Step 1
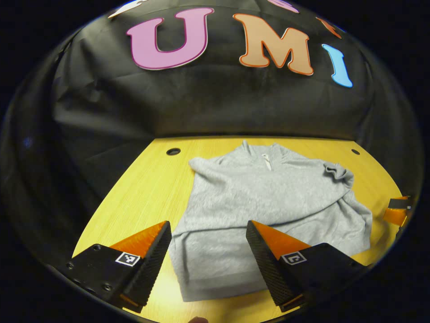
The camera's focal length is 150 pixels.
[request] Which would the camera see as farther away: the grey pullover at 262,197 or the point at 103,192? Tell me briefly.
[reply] The point at 103,192 is more distant.
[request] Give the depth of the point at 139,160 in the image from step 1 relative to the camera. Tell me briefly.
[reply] Around 44.2 centimeters.
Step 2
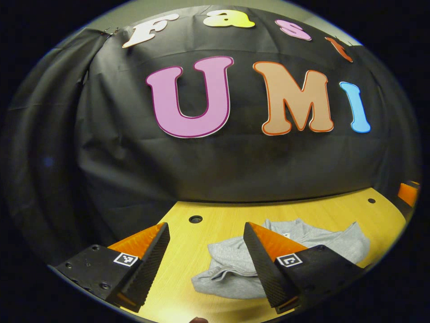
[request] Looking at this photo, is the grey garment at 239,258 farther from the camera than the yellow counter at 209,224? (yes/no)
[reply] no
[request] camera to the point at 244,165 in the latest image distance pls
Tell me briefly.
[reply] I'd estimate 47.2 centimeters.
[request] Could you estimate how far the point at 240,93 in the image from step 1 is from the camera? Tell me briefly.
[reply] Estimated at 45.2 centimeters.
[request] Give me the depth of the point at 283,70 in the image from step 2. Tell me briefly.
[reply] Depth: 35.3 centimeters.
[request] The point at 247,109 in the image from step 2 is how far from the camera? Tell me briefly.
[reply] Close to 40.4 centimeters.
